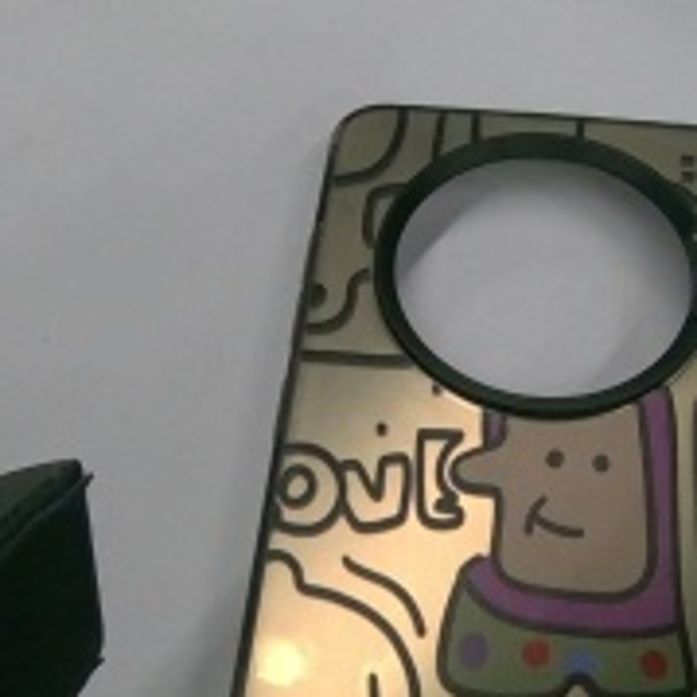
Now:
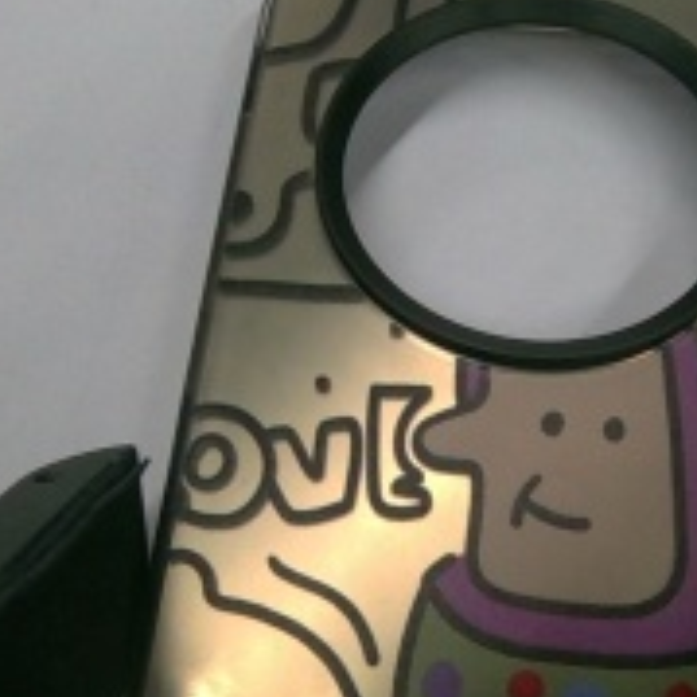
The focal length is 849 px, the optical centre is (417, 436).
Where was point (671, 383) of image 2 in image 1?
[644, 429]
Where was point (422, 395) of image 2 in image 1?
[456, 437]
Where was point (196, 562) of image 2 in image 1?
[288, 560]
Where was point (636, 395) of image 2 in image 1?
[618, 437]
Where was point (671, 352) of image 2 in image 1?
[644, 406]
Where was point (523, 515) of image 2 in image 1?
[533, 526]
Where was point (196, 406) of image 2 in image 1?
[286, 445]
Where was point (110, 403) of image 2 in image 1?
[210, 443]
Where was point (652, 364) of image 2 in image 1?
[630, 415]
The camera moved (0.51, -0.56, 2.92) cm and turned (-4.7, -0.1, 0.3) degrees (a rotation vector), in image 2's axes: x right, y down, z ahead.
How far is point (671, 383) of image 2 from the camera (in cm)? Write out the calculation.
Same point in image 1: (644, 429)
Lens distortion: small
With the camera's turn undone = (644, 429) rotated by (4.7, 0.1, -0.3) degrees = (646, 358)
Shift in x = 646 − 671 = -25 px
Pixels from centre = 646 − 417 = 229 px
Depth = (focal length × move right − pixels from centre × move ahead) ÷ shift = (849 × 0.51 − 229 × 2.92) ÷ (-25) = (432.99 − 668.68) ÷ (-25) = -235.69 ÷ (-25) = 9.4 cm
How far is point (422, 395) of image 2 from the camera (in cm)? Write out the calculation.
Same point in image 1: (456, 437)
Lens distortion: small
With the camera's turn undone = (456, 437) rotated by (4.7, 0.1, -0.3) degrees = (457, 367)
Shift in x = 457 − 422 = 35 px
Pixels from centre = 457 − 417 = 40 px
Depth = (focal length × move right − pixels from centre × move ahead) ÷ shift = (849 × 0.51 − 40 × 2.92) ÷ 35 = (432.99 − 116.8) ÷ 35 = 316.19 ÷ 35 = 9.0 cm
